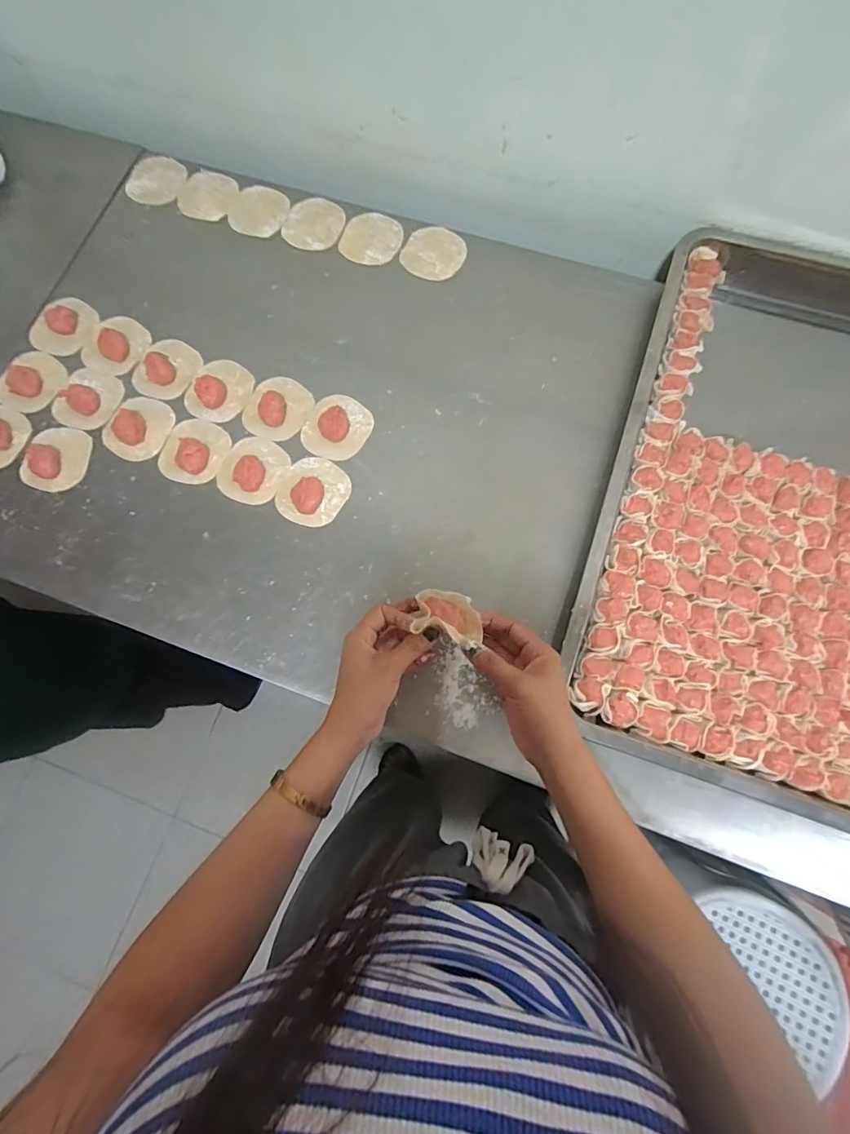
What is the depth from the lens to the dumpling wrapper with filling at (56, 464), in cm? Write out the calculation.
Edges: (22, 460), (89, 460)
True span across the line of sight ≈ 7.9 cm
Span in pixels = 89 - 22 = 67 px
Focal length ≈ 500 px
Depth = focal length · true span / span in pixels = 500 · 7.9 / 67 = 59.0 cm
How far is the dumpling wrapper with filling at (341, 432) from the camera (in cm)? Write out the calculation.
Edges: (353, 399), (320, 457)
True span across the line of sight ≈ 7.8 cm
Span in pixels = √((353 - 320)² + (457 - 399)²) = 67 px
Depth = focal length · true span / span in pixels = 500 · 7.8 / 67 = 58.2 cm
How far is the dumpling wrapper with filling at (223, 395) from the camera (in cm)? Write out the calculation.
Edges: (235, 362), (204, 420)
True span across the line of sight ≈ 7.8 cm
Span in pixels = √((235 - 204)² + (420 - 362)²) = 66 px
Depth = focal length · true span / span in pixels = 500 · 7.8 / 66 = 59.1 cm
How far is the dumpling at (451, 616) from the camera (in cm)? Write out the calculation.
Edges: (410, 625), (482, 625)
True span across the line of sight ≈ 6.4 cm
Span in pixels = 482 - 410 = 72 px
Depth = focal length · true span / span in pixels = 500 · 6.4 / 72 = 44.4 cm
